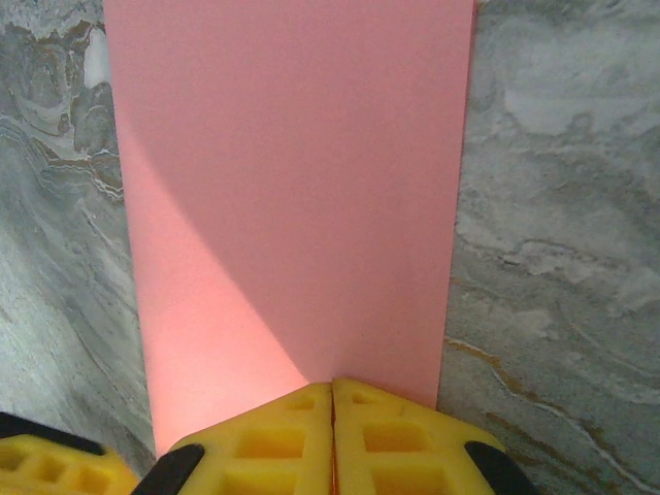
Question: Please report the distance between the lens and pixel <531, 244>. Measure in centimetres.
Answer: The camera is 6.6 centimetres from pixel <531, 244>.

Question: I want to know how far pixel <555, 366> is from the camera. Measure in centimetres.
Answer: It's about 6.7 centimetres away.

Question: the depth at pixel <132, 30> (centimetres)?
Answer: Close to 11.2 centimetres.

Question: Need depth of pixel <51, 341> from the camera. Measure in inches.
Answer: 7.4 inches, roughly.

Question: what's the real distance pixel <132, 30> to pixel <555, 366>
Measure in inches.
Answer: ~5.2 inches

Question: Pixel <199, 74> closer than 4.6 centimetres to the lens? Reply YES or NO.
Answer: NO

